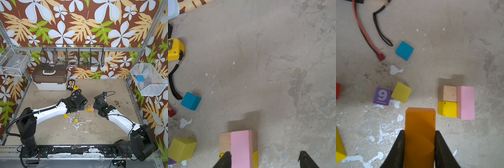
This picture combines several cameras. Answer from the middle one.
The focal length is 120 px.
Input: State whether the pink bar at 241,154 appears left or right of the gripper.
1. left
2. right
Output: 1. left
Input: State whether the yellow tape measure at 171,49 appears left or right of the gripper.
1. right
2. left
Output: 2. left
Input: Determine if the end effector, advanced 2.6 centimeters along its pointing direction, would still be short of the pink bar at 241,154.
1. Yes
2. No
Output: 1. Yes
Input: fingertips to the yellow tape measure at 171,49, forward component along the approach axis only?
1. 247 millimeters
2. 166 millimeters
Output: 1. 247 millimeters
